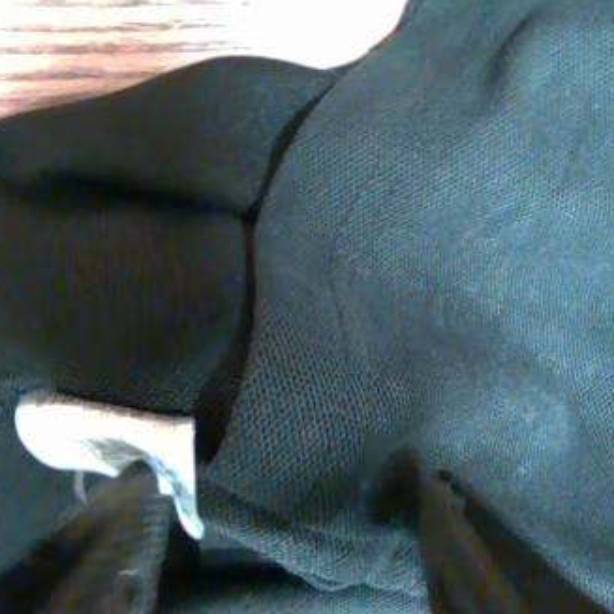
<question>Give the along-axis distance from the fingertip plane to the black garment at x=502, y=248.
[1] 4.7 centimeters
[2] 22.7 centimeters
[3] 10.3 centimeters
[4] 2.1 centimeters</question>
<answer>1</answer>
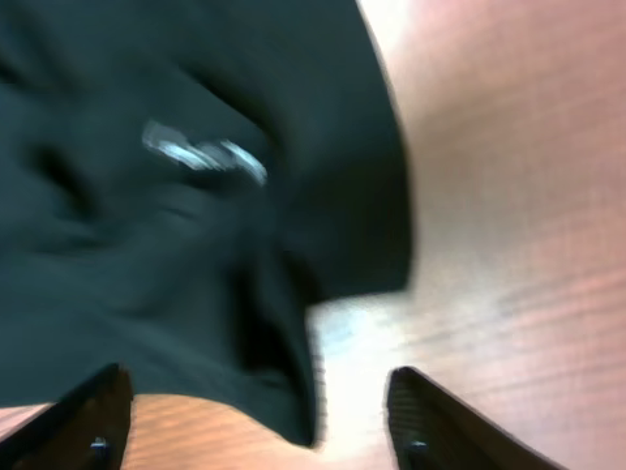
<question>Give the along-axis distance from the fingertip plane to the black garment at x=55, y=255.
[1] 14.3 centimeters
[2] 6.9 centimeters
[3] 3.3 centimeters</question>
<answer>1</answer>
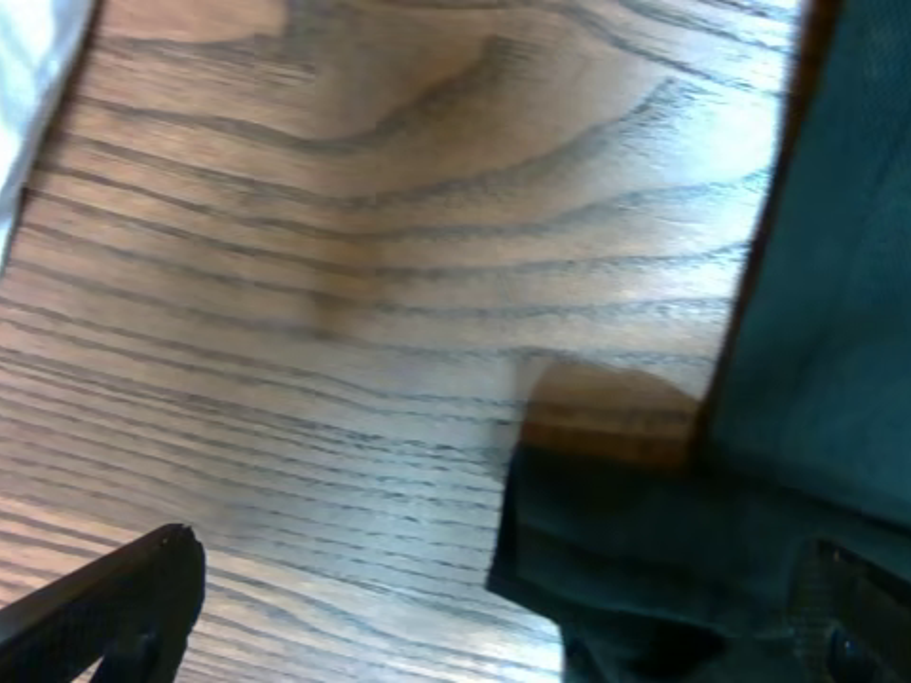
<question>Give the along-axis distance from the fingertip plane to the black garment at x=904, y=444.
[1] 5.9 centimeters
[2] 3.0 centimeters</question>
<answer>2</answer>
